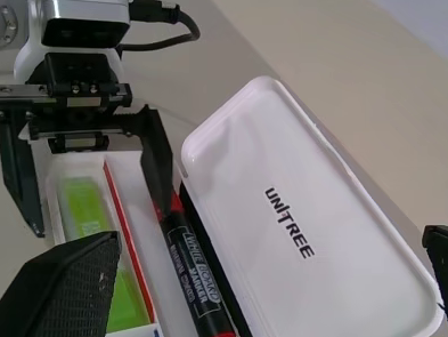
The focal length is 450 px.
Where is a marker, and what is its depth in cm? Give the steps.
Pixel: (214, 328)
Endpoints: (179, 281), (210, 270)
Size in the image = sqrt((210 - 179)^2 + (281 - 270)^2) = 33 px
True size ≈ 1.9 cm
Depth = focal length * true size / size in the image = 450 * 1.9 / 33 = 25.9 cm
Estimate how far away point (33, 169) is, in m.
0.24
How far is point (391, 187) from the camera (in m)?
0.44
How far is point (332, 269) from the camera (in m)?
0.25
